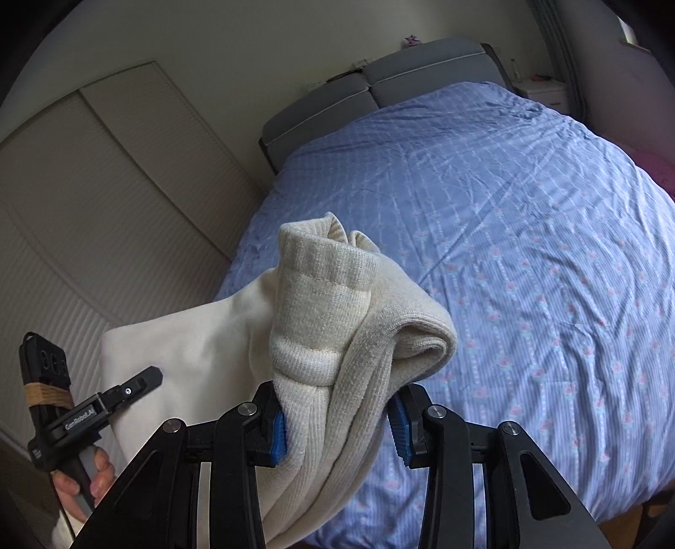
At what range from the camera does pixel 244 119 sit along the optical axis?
5.930 ft

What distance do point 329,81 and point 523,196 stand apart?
5.499ft

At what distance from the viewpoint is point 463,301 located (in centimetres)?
44.1

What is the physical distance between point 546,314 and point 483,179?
0.441 metres

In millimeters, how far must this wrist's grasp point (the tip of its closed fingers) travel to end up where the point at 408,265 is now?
466

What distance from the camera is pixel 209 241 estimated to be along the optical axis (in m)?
1.737

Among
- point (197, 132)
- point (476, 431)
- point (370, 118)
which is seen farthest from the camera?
point (197, 132)

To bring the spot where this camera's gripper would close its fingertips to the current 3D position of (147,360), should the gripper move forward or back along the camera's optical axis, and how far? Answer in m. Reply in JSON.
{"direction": "forward", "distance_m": 0.076}

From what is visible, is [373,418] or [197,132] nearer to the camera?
[373,418]

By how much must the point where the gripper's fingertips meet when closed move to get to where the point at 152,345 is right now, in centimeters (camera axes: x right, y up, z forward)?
(-18.6, -1.7, 7.4)

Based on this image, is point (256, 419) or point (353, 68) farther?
point (353, 68)

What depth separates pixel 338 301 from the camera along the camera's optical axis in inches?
3.24

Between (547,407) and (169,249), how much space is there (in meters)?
1.887

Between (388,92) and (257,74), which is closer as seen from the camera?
(388,92)

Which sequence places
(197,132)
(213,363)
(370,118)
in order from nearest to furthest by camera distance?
(213,363) < (370,118) < (197,132)

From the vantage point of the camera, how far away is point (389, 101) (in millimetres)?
1339

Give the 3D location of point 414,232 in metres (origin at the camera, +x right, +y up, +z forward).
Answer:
(0.180, 0.142, 0.612)

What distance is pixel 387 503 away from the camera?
0.301 meters

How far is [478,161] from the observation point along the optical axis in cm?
66.8

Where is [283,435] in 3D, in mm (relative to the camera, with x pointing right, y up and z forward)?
(-19, -48, 76)

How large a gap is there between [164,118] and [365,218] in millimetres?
1999

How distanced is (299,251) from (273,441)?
0.060 m

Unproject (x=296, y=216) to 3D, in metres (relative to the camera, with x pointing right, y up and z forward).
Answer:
(-0.188, 0.310, 1.055)

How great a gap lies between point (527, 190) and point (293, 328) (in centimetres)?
69.2

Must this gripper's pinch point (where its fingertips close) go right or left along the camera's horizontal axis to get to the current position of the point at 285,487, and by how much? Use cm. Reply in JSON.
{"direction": "left", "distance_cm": 2.4}

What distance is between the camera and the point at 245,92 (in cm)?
161.2

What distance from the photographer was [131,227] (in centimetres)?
117.1
